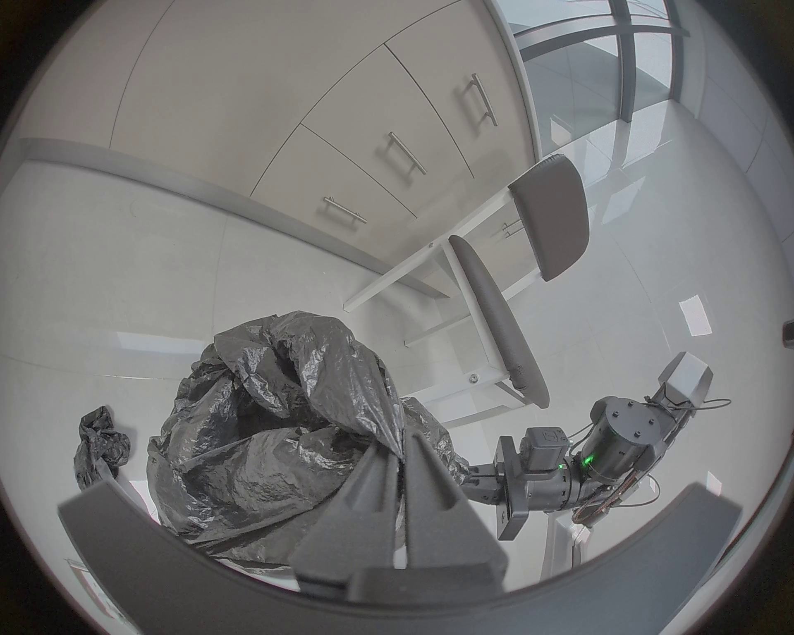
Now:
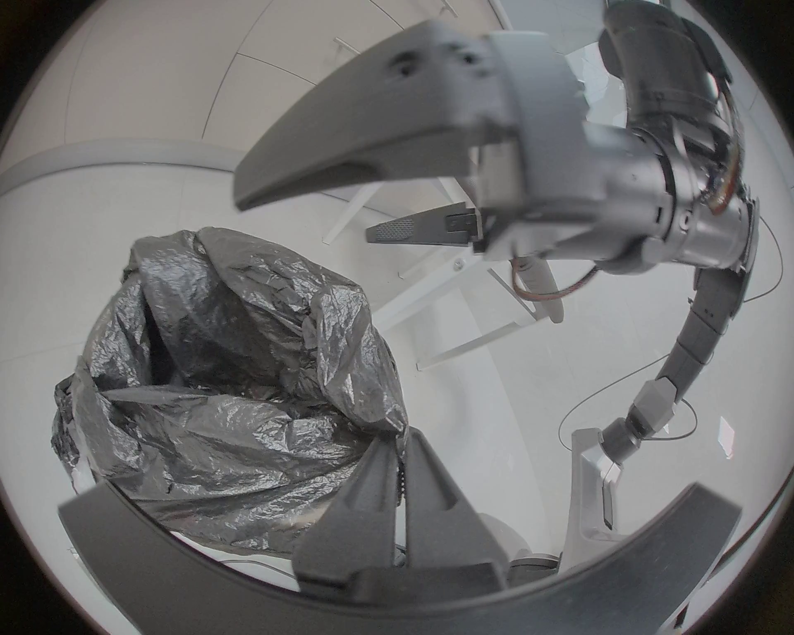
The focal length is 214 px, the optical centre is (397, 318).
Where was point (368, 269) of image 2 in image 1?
[380, 337]
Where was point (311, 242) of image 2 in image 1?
[334, 309]
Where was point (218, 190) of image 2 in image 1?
[259, 243]
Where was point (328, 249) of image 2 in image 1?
[348, 316]
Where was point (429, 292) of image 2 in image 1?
[448, 394]
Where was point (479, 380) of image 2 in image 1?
[467, 445]
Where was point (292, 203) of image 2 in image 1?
[320, 267]
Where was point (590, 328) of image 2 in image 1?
[574, 401]
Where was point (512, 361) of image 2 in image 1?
[499, 428]
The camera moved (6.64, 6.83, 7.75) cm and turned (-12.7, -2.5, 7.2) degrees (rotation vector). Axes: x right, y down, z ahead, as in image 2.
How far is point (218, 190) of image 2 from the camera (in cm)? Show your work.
Same point in image 1: (259, 243)
Lens distortion: too large to triangulate
Estimated depth ≈ 40.7 cm
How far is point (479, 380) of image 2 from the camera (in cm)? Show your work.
Same point in image 1: (467, 445)
Lens distortion: too large to triangulate
Estimated depth ≈ 97.4 cm
